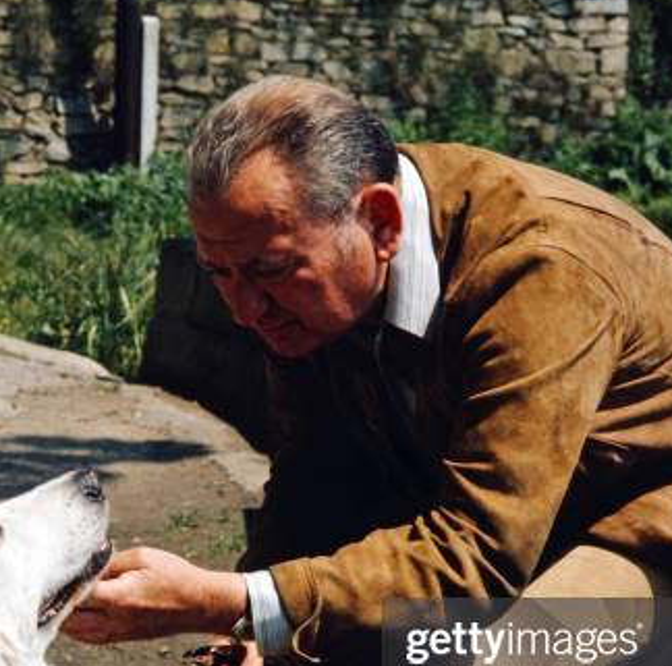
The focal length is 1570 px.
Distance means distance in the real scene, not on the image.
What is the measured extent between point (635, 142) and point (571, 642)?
15.2m

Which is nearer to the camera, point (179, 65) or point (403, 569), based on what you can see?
point (403, 569)

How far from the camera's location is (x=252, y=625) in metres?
2.80

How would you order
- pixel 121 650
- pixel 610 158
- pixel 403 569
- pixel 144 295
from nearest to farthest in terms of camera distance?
pixel 403 569 → pixel 121 650 → pixel 144 295 → pixel 610 158

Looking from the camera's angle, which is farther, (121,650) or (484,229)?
(121,650)

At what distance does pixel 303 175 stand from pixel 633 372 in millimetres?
705

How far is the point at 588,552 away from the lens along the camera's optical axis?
288cm

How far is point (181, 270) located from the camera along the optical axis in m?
8.98

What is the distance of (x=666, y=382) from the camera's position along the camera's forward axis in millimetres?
2917

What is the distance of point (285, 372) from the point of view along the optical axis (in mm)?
3347

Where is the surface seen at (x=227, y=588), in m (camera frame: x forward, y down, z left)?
(2.78, 0.46, 0.19)

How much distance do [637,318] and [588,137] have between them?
1704cm

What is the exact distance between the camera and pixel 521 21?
1970 cm

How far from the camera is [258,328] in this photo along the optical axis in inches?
120

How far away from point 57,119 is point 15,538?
15.6 metres

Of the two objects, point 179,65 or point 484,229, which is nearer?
point 484,229

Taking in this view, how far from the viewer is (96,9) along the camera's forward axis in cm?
1800

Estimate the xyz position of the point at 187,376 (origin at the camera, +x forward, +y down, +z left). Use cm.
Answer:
(899, 25, 85)

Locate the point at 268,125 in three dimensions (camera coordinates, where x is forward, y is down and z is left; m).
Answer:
(2.84, -0.37, 0.12)

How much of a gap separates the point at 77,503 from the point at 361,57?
16642 mm

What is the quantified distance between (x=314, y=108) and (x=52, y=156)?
15431mm

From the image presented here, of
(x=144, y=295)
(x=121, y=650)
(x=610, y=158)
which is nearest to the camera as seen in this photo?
(x=121, y=650)

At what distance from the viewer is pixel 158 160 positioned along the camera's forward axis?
54.7 feet
